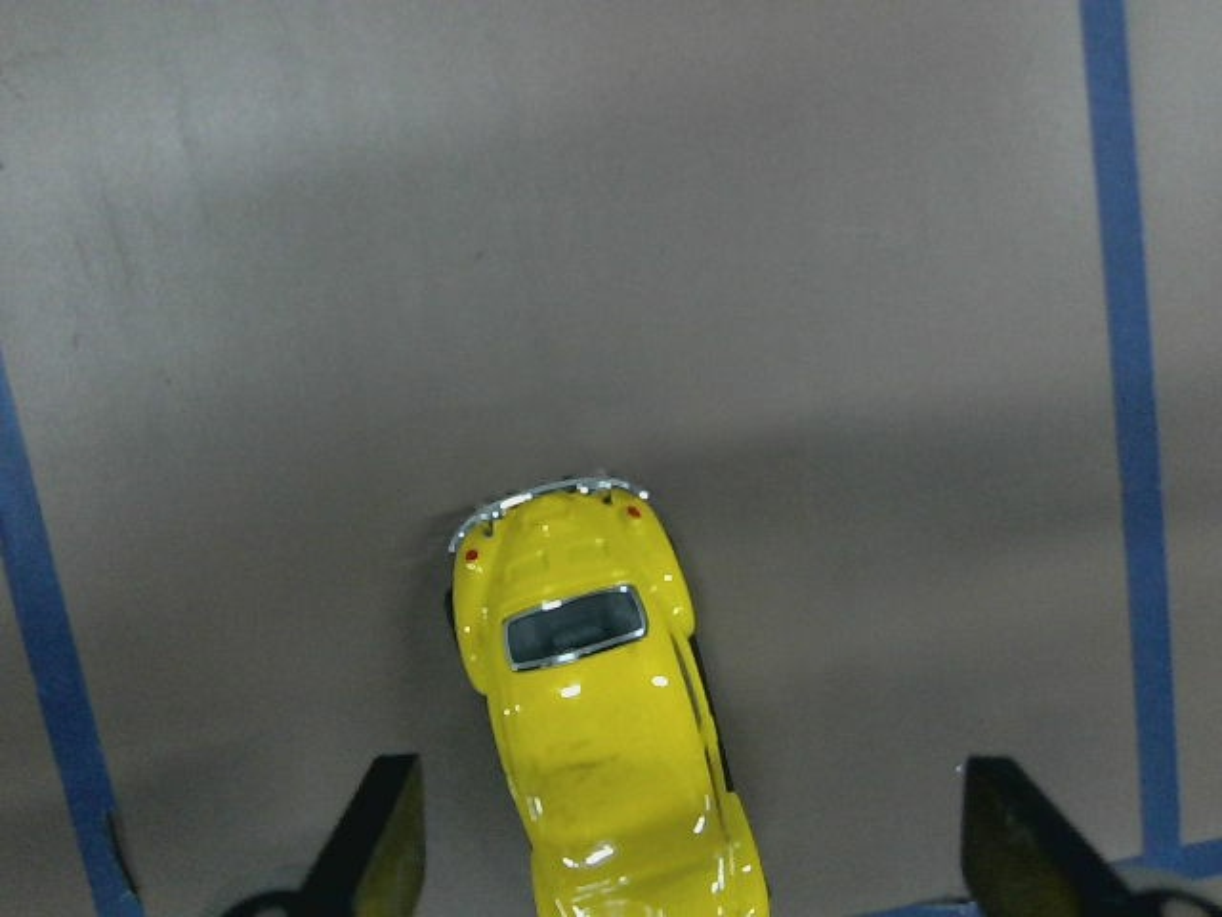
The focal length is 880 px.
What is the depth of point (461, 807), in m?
0.199
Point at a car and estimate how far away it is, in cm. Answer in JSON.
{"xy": [569, 602], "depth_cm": 16.2}
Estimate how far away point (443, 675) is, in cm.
19.5
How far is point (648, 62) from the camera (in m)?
0.180
